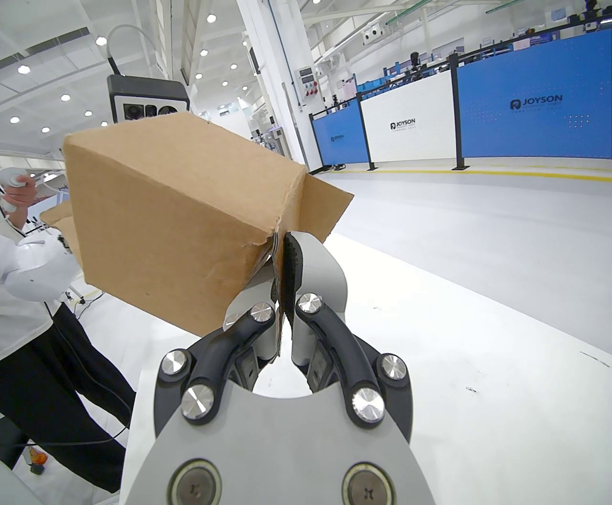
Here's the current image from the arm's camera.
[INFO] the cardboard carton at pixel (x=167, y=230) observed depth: 3.9 in
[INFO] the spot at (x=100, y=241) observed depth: 4.3 in
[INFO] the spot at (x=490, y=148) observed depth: 91.2 in
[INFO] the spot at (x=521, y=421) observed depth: 8.1 in
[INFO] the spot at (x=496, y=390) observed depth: 9.4 in
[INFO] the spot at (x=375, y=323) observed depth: 15.0 in
